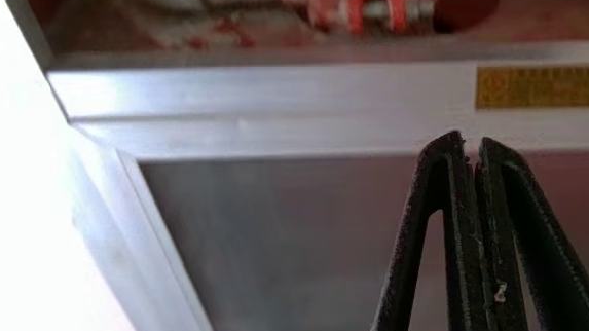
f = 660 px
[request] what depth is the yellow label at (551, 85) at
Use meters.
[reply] roughly 0.400 m
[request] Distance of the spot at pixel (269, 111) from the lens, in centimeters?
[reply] roughly 44.9 cm
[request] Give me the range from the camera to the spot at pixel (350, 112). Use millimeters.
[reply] roughly 440 mm
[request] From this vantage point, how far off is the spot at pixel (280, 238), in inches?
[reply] roughly 21.4 in
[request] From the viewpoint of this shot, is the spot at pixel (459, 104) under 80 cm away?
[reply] yep
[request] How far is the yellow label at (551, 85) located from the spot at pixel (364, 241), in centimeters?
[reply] roughly 20.2 cm
